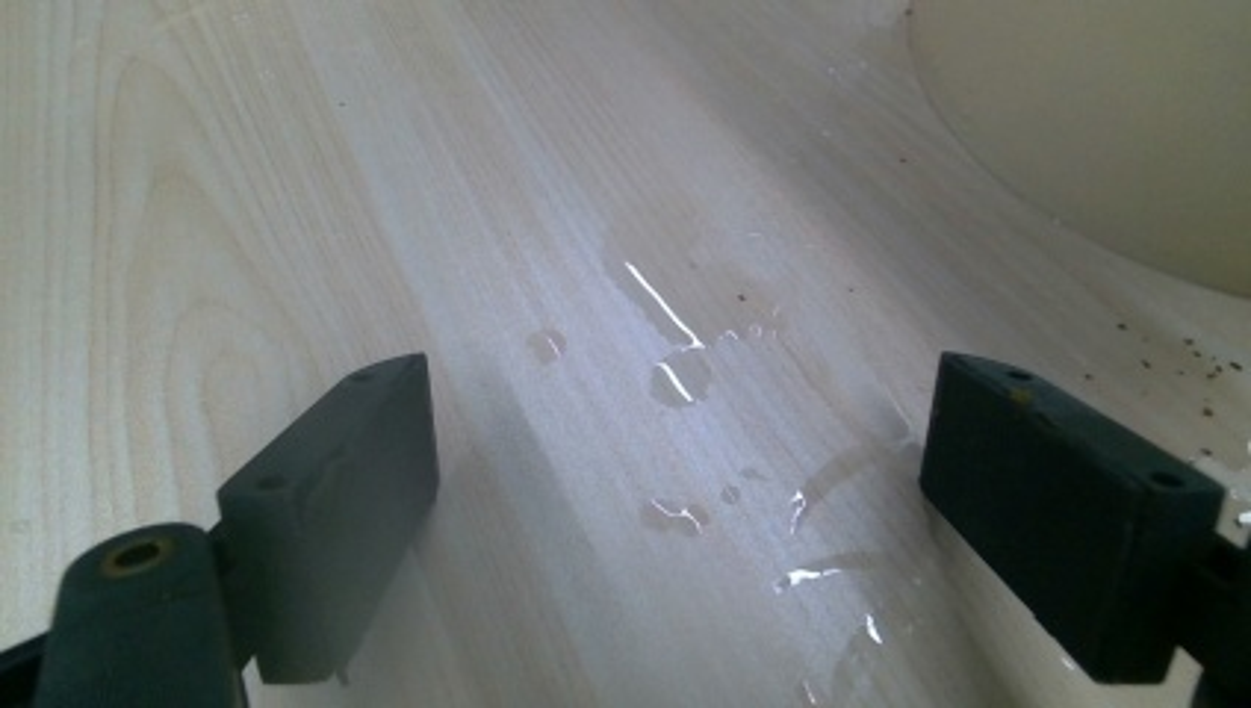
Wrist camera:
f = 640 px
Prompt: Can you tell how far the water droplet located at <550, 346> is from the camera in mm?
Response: 116 millimeters

